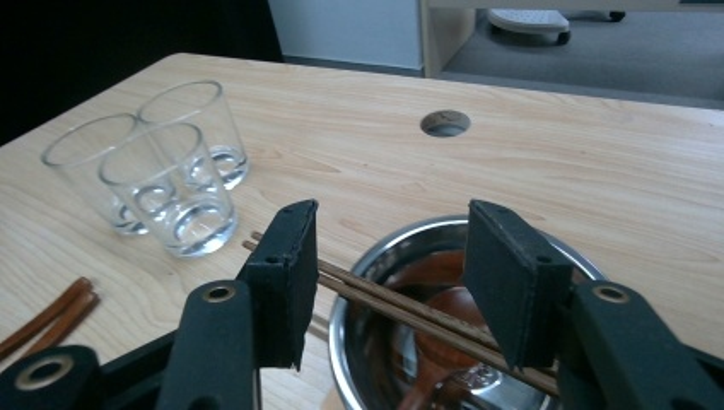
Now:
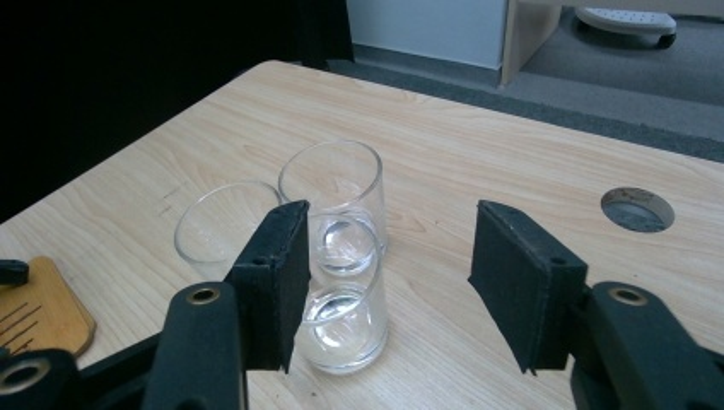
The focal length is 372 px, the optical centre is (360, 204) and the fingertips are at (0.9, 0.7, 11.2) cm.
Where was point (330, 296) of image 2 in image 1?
[192, 205]
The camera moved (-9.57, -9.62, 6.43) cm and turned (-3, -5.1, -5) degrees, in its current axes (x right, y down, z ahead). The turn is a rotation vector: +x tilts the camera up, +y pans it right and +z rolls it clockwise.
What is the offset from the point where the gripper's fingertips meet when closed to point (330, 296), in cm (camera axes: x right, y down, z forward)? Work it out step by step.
Same point in image 1: (192, 205)
Lens distortion: small
With the camera's turn undone = (192, 205) rotated by (3, 5.1, 5) degrees = (231, 173)
Disparity in y = 173 − 296 = -123 px
Pixels from centre = 173 − 204 = -31 px
Depth = (focal length × move down − pixels from centre × move ahead) / disparity = (372 × (-9.62) − (-31) × 6.43) / (-123) = (-3578.64 − (-199.33)) / (-123) = -3379.31 / (-123) = 27.5 cm
Right of the camera = (x − centre x) × depth / focal length = (330 − 360) × 27.5 / 372 = -2.2 cm
Down from the camera = (y − centre y) × depth / focal length = (296 − 204) × 27.5 / 372 = 6.8 cm
From the fingertips = (right, down, depth) − fingertips = (-2.2, 6.8, 27.5) − (0.9, 0.7, 11.2) = (-3.1, 6.1, 16.3) cm
Would closing now pinch that exact spot? no
